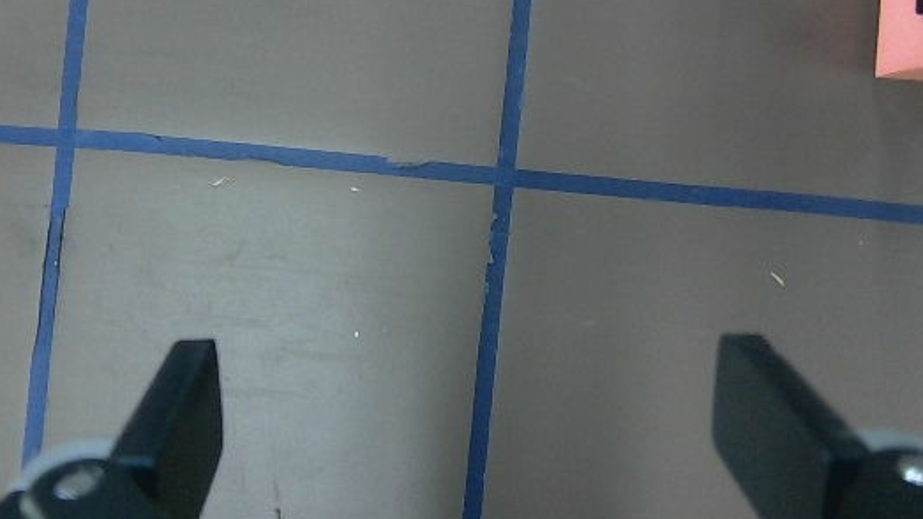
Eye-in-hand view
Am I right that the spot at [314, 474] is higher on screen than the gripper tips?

No.

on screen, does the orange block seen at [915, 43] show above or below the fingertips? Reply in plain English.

In the image, the orange block seen at [915, 43] is above the fingertips.

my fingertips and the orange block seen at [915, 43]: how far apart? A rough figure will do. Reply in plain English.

Measured from the fingertips, the orange block seen at [915, 43] is 33 cm away.

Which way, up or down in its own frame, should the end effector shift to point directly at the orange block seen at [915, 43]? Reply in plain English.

To aim directly at the orange block seen at [915, 43], the end effector must shift, in its own frame, up.

